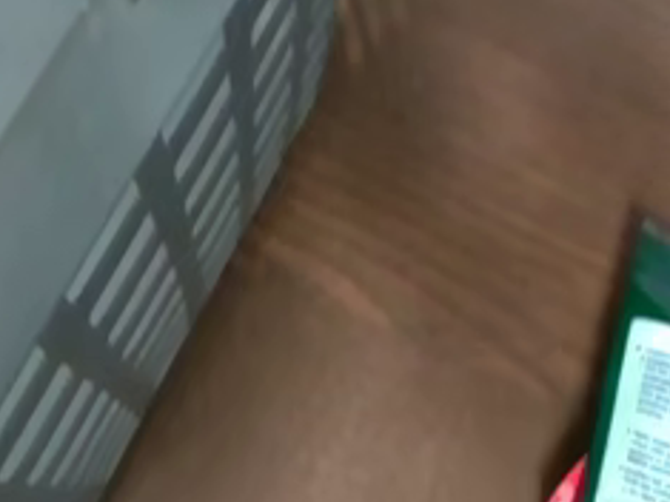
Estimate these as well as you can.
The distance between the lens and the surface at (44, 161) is 8 inches.
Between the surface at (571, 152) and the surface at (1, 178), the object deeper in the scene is the surface at (571, 152).
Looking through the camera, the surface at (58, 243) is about 7 inches away.
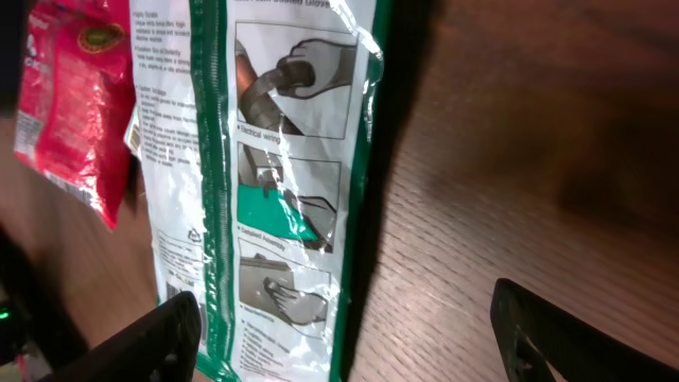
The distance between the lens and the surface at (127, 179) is 11 inches.
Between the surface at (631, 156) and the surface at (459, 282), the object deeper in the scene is the surface at (459, 282).
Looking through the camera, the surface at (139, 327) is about 3 inches away.
